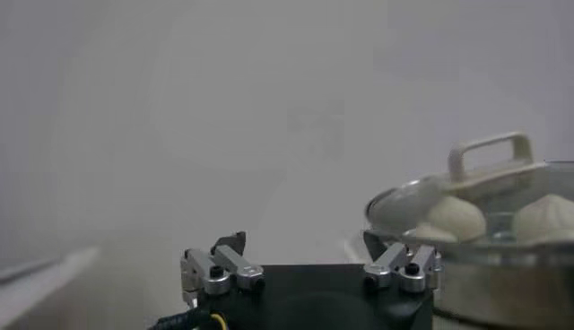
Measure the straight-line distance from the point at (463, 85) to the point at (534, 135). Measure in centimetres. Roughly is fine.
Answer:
~21 cm
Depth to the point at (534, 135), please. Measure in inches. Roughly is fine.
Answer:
~26 in
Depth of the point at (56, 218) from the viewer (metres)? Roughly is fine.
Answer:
~0.59 m
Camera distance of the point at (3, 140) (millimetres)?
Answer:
~568 mm
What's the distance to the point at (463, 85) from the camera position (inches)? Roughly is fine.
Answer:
~25 in
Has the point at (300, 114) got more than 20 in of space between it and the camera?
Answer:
yep
